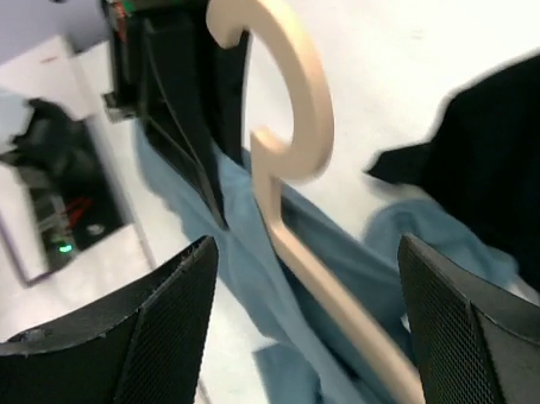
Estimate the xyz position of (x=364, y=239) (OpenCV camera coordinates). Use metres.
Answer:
(0.107, 0.042, 0.525)

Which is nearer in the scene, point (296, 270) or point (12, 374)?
point (12, 374)

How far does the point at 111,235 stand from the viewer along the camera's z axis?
24.42 inches

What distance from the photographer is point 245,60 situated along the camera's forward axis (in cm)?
24.3

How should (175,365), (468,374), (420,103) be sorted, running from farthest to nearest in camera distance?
(420,103) → (175,365) → (468,374)

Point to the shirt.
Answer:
(330, 397)

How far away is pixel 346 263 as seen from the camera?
22.7cm

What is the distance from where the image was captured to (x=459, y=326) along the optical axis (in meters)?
0.09

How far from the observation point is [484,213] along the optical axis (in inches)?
18.39

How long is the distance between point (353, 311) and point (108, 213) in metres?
0.49

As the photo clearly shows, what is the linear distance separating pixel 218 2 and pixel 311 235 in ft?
0.37

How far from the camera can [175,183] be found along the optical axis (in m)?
0.30

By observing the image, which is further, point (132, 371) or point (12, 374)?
point (132, 371)

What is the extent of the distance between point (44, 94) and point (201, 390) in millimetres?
515

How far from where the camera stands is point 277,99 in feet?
2.13

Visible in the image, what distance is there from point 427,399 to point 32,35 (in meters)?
0.85

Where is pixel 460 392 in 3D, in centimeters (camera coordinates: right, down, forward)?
(3.6, 3.6, 8.6)

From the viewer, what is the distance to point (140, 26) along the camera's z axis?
8.44 inches
